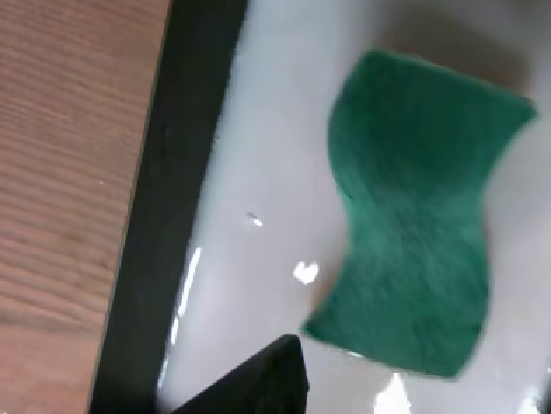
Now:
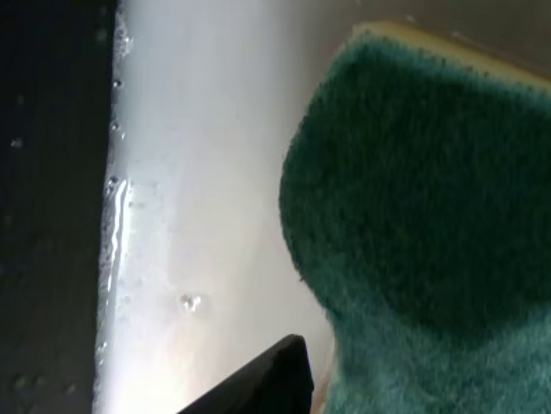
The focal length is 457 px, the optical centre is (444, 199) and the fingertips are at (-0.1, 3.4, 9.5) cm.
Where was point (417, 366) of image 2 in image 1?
[396, 212]
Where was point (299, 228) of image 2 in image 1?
[335, 143]
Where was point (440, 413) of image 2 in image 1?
[410, 240]
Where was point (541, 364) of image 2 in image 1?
[463, 226]
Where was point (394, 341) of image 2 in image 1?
[382, 198]
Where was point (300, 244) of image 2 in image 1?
[335, 153]
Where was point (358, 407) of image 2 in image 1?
[362, 261]
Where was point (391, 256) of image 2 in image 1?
[383, 154]
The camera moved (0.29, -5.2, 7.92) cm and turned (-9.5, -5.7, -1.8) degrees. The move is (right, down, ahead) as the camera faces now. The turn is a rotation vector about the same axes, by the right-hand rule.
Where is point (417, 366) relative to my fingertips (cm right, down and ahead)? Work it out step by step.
In image 1: (396, 212)
Lens distortion: small
Without the rotation = (396, 212) rotated by (9.5, 5.7, 1.8) degrees = (442, 135)
Parallax in y = 135 - 366 = -231 px
Pixels from centre = 135 - 199 = -64 px
Depth = (focal length × move down - pixels from centre × move ahead) / parallax = (457 × (-5.2) - (-64) × 7.92) / (-231) = (-2376.4 - (-506.88)) / (-231) = -1869.52 / (-231) = 8.1 cm
Right of the camera = (x - centre x) × depth / focal length = (417 - 444) × 8.1 / 457 = -0.5 cm
Down from the camera = (y - centre y) × depth / focal length = (366 - 199) × 8.1 / 457 = 3.0 cm
From the fingertips = (right, down, depth) - fingertips = (-0.5, 3.0, 8.1) - (-0.1, 3.4, 9.5) = (-0.4, -0.4, -1.4) cm
Between the fingers? yes
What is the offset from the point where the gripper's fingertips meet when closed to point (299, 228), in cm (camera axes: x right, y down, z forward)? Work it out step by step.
In image 1: (335, 143)
Lens distortion: small
Without the rotation = (335, 143) rotated by (9.5, 5.7, 1.8) degrees = (382, 63)
Parallax in y = 63 - 228 = -165 px
Pixels from centre = 63 - 199 = -136 px
Depth = (focal length × move down - pixels from centre × move ahead) / parallax = (457 × (-5.2) - (-136) × 7.92) / (-165) = (-2376.4 - (-1077.12)) / (-165) = -1299.28 / (-165) = 7.9 cm
Right of the camera = (x - centre x) × depth / focal length = (299 - 444) × 7.9 / 457 = -2.5 cm
Down from the camera = (y - centre y) × depth / focal length = (228 - 199) × 7.9 / 457 = 0.5 cm
From the fingertips = (right, down, depth) - fingertips = (-2.5, 0.5, 7.9) - (-0.1, 3.4, 9.5) = (-2.4, -2.9, -1.6) cm
Between the fingers? no
